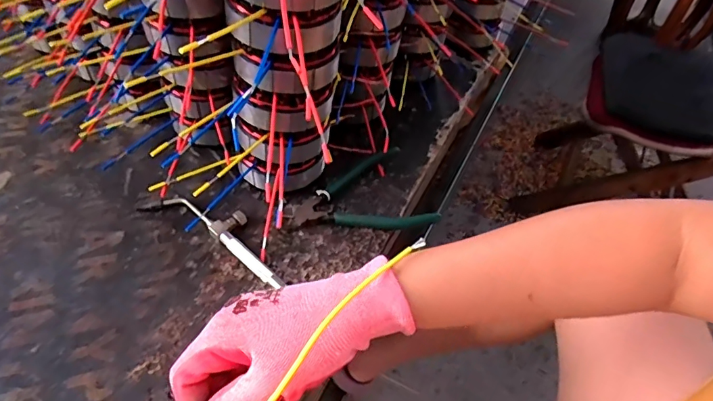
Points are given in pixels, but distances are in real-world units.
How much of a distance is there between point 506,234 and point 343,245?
0.177 m

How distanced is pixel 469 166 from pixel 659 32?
43.16 inches

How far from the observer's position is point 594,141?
1.321 metres

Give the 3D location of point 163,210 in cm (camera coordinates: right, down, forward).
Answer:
(-18.2, 0.9, 44.3)

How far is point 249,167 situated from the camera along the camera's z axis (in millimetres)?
449

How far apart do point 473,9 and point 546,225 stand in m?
0.462

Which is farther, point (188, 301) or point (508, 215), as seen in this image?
point (508, 215)

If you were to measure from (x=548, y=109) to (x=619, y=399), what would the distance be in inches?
47.12

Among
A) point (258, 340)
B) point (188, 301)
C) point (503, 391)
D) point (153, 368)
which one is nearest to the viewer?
point (258, 340)

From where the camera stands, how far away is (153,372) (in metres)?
0.342

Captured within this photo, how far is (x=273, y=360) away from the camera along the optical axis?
9.88 inches

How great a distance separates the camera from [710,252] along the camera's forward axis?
0.845 feet

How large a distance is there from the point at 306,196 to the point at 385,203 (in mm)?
80

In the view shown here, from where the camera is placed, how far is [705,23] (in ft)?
5.258

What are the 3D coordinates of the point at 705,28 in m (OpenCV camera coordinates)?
(1.196, -0.591, 1.608)

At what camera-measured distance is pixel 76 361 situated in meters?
0.343

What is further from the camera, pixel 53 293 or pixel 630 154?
pixel 630 154

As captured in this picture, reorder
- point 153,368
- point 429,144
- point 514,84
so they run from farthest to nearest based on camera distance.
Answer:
1. point 514,84
2. point 429,144
3. point 153,368

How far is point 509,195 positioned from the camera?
1231 millimetres

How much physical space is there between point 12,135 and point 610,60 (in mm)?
1092

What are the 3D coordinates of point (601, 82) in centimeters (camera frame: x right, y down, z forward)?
(50.3, -24.1, 96.4)

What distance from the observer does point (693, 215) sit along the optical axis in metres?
0.272

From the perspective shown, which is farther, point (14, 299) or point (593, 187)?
point (593, 187)
